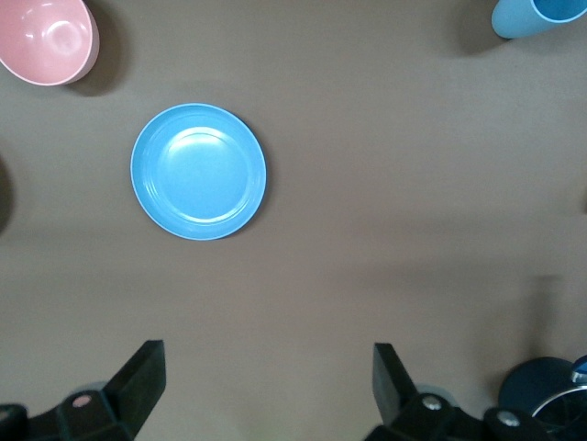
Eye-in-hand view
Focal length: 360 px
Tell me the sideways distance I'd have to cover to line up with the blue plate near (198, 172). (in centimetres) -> 13.2 to the left
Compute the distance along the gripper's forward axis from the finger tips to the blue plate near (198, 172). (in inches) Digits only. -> 15.2
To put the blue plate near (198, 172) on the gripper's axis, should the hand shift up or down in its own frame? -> up
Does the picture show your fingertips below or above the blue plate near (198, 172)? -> below
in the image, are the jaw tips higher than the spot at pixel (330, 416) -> yes
